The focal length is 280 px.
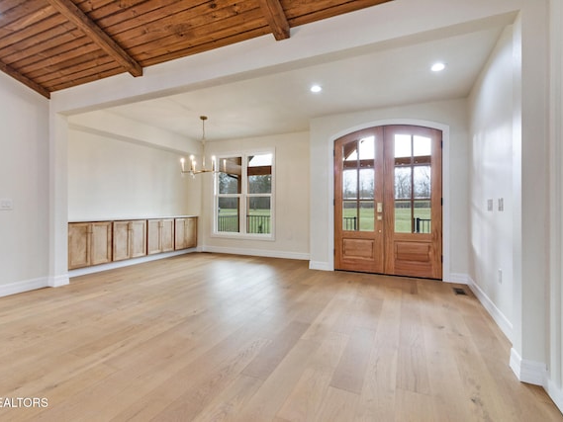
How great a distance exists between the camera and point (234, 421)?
1.42m

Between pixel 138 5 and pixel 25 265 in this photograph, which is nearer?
pixel 138 5

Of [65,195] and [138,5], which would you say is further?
[65,195]

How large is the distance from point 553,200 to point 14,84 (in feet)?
18.4

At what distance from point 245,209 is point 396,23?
5.06m

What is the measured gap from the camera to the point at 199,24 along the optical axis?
2.64 m

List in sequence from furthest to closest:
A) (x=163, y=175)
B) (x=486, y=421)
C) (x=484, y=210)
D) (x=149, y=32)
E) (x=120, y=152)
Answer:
(x=163, y=175)
(x=120, y=152)
(x=484, y=210)
(x=149, y=32)
(x=486, y=421)

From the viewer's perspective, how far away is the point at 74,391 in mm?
1633

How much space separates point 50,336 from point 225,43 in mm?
3068

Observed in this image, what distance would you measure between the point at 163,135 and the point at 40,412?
537cm

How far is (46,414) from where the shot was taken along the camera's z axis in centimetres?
145

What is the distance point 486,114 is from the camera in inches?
126

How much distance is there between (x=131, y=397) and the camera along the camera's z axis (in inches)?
62.6

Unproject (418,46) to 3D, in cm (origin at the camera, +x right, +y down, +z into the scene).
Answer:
(137, -166, 289)

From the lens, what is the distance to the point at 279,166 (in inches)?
248

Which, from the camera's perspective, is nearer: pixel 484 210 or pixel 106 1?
pixel 106 1

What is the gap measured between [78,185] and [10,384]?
398 cm

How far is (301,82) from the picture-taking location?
369 cm

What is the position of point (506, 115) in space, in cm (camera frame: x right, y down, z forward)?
(200, -86, 258)

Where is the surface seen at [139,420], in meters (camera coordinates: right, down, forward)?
(-0.72, 1.06, 1.41)

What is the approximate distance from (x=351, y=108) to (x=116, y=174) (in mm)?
4569

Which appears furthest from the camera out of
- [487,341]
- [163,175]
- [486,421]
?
[163,175]

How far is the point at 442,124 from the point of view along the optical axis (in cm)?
436
